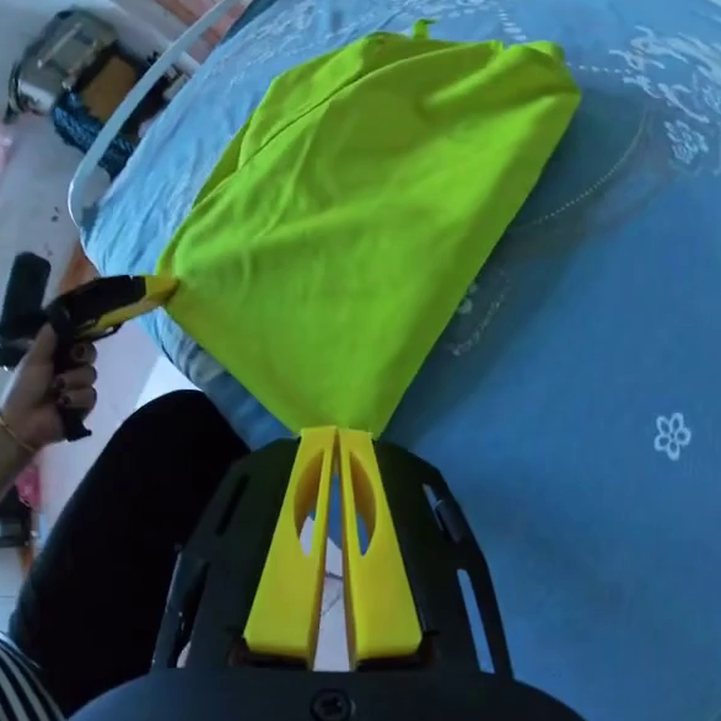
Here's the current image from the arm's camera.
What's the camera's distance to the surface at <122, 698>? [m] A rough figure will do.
The camera is 0.03m from the surface at <122, 698>.

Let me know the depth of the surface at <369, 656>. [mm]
It's roughly 49mm from the lens.

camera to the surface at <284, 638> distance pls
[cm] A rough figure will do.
Its depth is about 5cm.

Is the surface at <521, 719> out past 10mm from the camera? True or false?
true

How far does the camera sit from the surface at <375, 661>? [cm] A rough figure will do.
About 5cm.

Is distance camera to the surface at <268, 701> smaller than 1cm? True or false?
false

